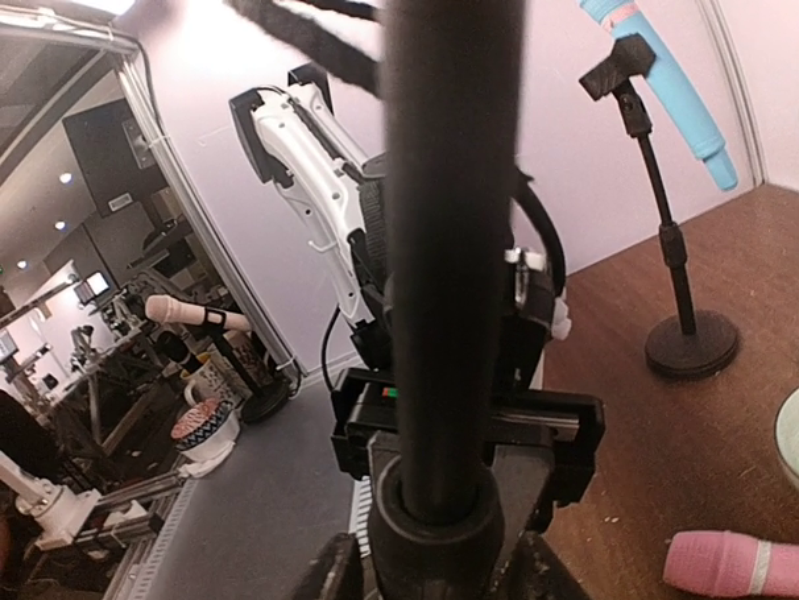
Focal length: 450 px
1. Which direction along each gripper axis, and how far, to get the fingertips on the pink microphone located at <710, 563>?
Shift 17 centimeters to the right, 14 centimeters down and 7 centimeters forward.
2. 60 centimeters forward along the gripper axis — would that still leave it short of the stand located at <692, 343>?
no
3. Lateral offset, tool tip to the stand located at <692, 343>?
Close to 28 centimeters to the right.
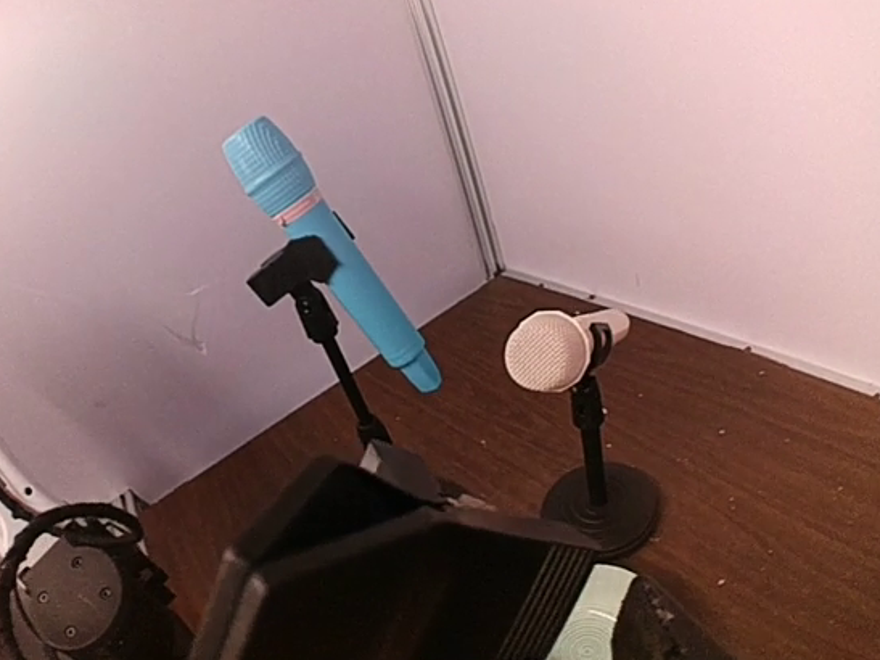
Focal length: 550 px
4. 53 centimeters forward along the gripper axis — would that still leave it short of the stand located at <605, 499>?
no
5. Lateral offset, tool tip to the stand located at <605, 499>?
Close to 13 centimeters to the right.
